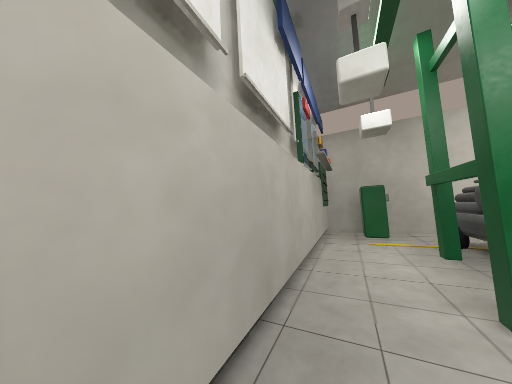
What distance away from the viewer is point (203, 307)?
27.76 inches

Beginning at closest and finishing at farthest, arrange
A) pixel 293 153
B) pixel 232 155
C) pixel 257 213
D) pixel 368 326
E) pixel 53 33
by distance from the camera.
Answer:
pixel 53 33, pixel 232 155, pixel 257 213, pixel 368 326, pixel 293 153

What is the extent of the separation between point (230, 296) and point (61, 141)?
819 millimetres

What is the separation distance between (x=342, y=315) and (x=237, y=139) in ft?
5.05

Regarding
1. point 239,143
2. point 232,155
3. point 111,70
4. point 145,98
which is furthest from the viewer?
point 239,143

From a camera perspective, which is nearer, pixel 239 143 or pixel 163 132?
pixel 163 132

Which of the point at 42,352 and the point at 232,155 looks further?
the point at 232,155

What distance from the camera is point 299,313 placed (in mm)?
1487

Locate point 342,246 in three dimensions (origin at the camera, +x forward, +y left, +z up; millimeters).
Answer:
(3668, -1736, -1094)

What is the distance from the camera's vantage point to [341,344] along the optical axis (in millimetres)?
1141

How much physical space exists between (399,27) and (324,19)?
127.5 cm

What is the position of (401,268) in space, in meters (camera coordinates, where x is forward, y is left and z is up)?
(2.344, -1.866, -0.981)

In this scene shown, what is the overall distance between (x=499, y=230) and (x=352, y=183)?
4.32m

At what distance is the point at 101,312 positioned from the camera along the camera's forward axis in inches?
16.64

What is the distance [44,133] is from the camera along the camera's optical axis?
364 millimetres

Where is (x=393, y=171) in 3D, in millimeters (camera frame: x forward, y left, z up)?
(4888, -3677, 548)

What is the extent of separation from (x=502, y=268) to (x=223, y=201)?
185.4 centimetres

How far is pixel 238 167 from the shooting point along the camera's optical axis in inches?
40.24

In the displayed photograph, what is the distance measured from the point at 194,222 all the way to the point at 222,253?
229 millimetres

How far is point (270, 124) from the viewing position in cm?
216.1

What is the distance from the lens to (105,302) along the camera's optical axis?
1.414 feet

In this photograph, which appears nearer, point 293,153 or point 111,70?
point 111,70

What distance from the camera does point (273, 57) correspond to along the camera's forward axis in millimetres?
2044
